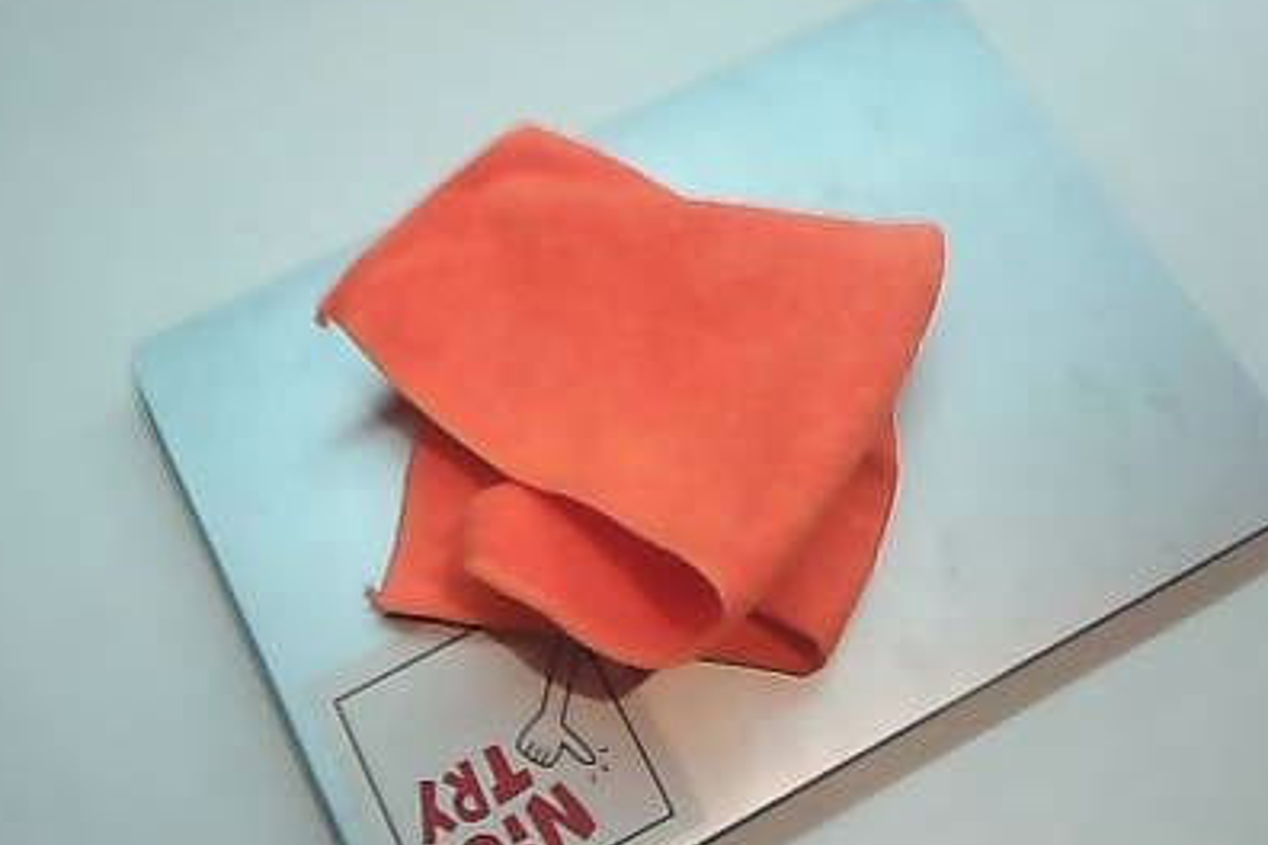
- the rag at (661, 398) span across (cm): 17.6
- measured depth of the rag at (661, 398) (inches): 17.2
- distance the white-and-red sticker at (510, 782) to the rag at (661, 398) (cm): 12.4
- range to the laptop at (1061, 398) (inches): 18.9
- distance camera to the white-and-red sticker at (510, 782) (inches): 17.2
